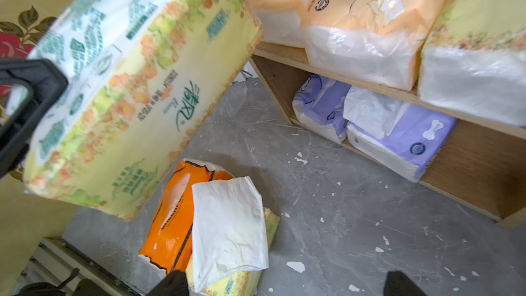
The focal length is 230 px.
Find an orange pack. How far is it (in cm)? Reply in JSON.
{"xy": [167, 246], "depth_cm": 31.9}
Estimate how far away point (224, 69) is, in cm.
13.0
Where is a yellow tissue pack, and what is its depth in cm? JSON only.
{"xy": [153, 40], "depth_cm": 10.3}
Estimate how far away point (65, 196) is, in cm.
9.9
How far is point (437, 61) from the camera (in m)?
0.136
